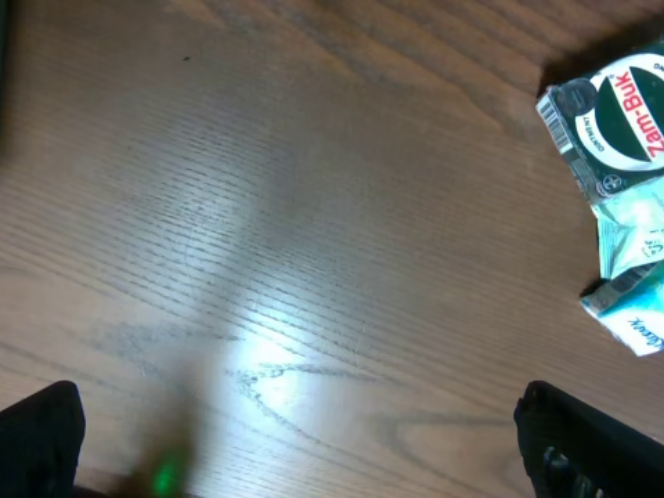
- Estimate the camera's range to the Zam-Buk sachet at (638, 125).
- I'd say 226 millimetres.
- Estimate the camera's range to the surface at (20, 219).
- I'd say 260 millimetres.
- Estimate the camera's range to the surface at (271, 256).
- I'd say 279 millimetres.
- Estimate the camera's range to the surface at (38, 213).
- I'd say 259 millimetres.
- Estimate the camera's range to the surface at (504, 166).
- I'd say 265 millimetres.
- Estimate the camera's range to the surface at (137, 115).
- I'd say 241 millimetres.
